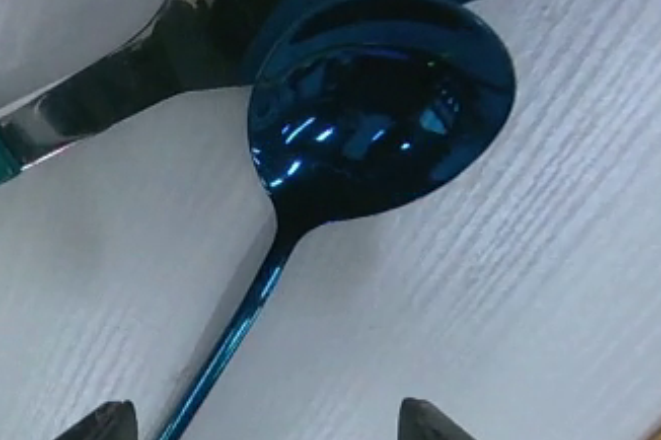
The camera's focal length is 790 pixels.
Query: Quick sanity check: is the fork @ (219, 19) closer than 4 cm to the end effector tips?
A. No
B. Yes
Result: A
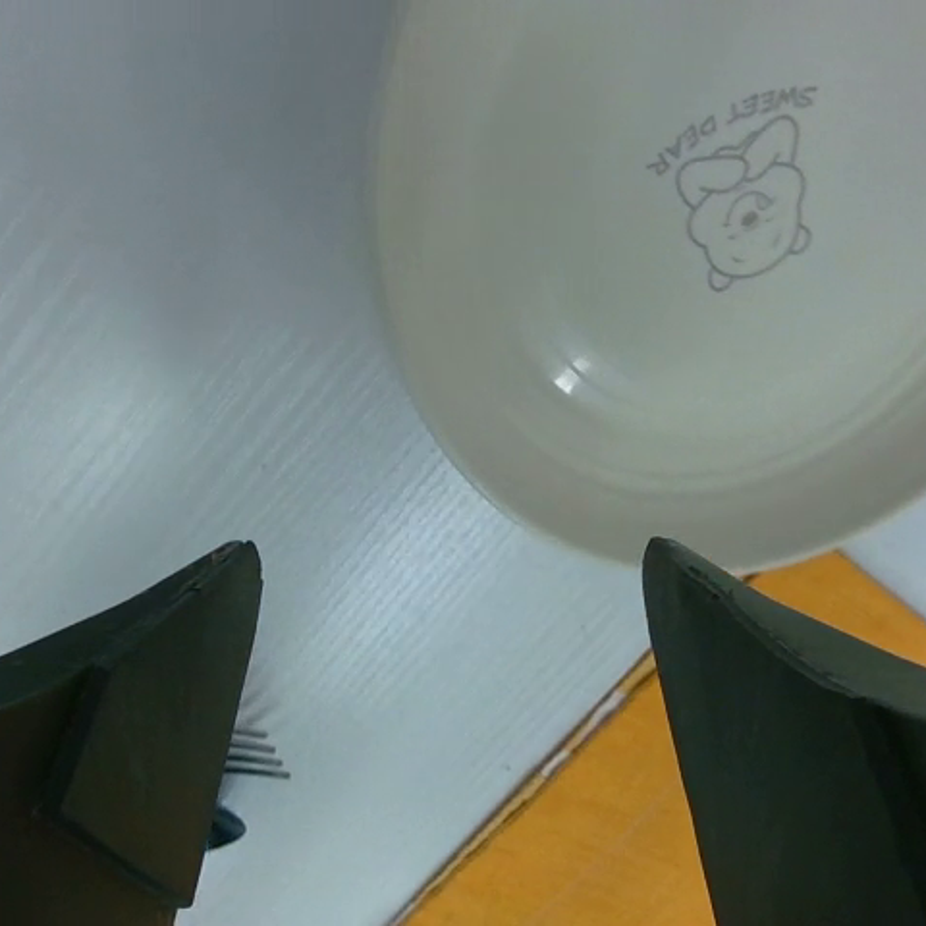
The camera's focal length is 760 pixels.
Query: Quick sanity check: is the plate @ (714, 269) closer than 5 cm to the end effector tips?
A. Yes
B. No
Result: B
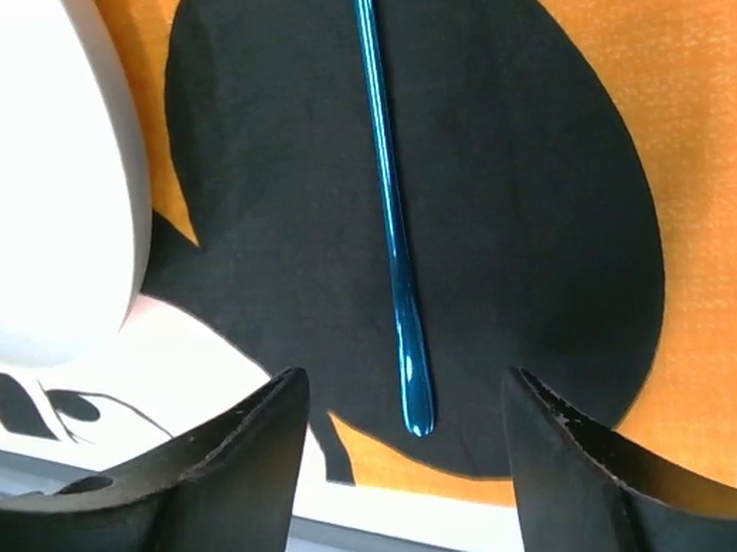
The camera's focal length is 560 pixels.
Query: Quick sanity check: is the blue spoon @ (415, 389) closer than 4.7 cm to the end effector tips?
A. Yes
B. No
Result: A
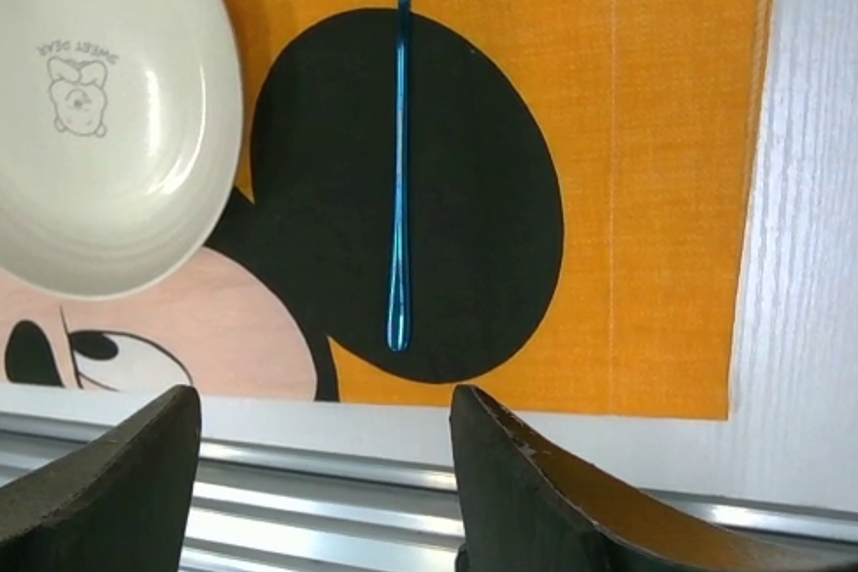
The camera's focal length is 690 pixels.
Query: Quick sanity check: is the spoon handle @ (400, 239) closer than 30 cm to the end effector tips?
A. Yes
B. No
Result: A
